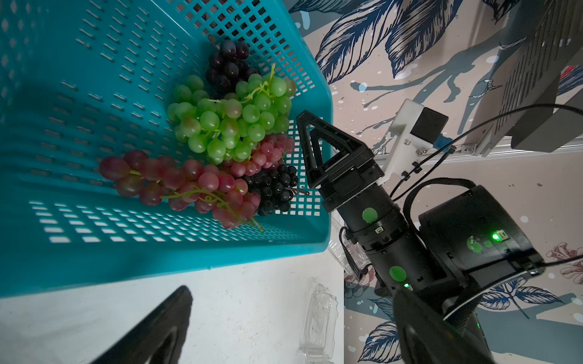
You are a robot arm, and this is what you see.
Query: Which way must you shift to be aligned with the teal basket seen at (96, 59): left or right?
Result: left
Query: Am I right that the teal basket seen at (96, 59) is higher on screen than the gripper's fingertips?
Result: yes
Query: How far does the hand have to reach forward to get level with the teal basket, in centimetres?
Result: 13.1 centimetres
